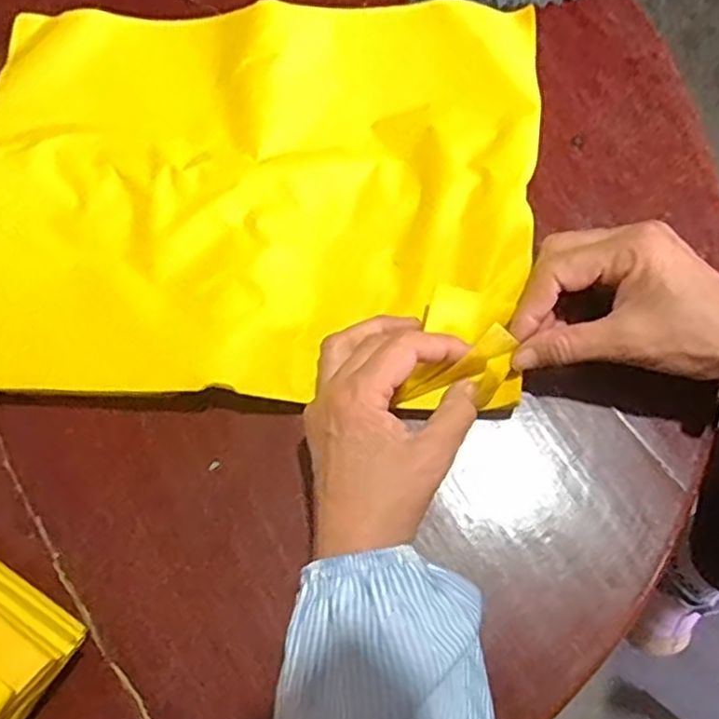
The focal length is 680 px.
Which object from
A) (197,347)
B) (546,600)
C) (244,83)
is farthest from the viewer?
(244,83)

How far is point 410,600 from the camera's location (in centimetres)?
30.9

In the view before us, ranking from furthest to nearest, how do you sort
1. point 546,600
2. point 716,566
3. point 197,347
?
1. point 716,566
2. point 197,347
3. point 546,600

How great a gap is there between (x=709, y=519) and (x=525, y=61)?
45.8cm

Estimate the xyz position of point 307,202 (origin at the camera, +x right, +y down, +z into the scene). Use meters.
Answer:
(-0.032, -0.095, 0.441)

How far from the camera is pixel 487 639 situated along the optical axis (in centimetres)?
36.7

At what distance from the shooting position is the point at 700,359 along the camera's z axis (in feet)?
1.129

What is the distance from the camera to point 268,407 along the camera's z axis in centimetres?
41.3

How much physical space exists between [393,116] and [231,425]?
0.725ft

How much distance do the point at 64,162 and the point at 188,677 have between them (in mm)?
323

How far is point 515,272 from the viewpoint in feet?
1.332

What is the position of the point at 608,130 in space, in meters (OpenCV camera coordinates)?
(0.165, -0.149, 0.466)

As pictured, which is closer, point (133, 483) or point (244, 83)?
point (133, 483)

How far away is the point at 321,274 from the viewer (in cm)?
42.6

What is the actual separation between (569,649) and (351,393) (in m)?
0.189

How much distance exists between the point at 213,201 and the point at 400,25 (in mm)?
164

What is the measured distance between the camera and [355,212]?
1.426ft

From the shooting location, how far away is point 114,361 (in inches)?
16.16

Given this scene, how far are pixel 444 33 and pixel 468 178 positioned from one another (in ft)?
0.332

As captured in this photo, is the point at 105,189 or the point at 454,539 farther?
the point at 105,189

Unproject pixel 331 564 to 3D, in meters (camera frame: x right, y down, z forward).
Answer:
(-0.014, 0.098, 0.317)

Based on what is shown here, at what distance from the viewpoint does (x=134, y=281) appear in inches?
16.90
